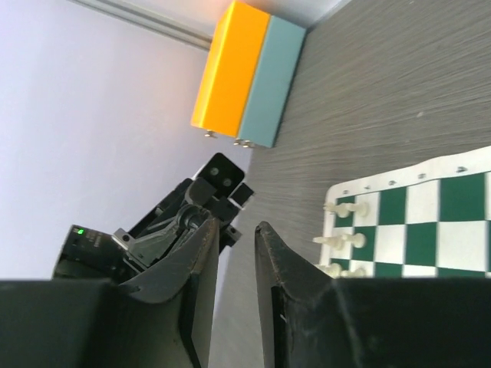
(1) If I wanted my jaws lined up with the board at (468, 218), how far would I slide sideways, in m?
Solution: right by 0.177 metres
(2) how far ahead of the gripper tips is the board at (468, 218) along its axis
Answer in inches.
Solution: 2.4 inches
